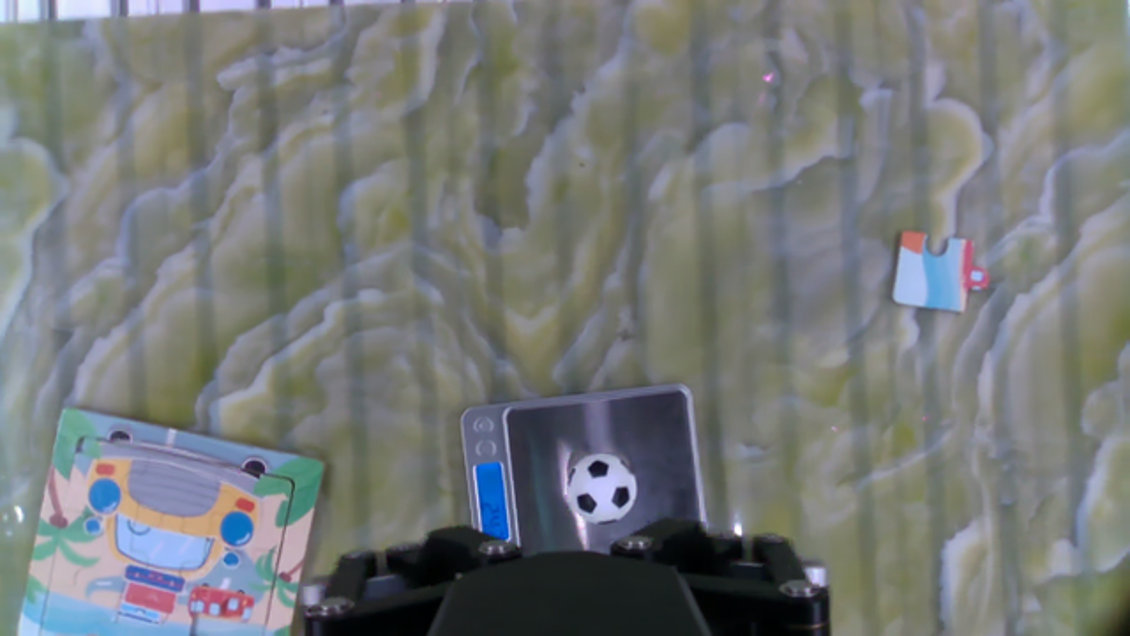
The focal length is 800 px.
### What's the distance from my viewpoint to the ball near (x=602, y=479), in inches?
about 17 in

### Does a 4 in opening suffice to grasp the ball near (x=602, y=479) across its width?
yes

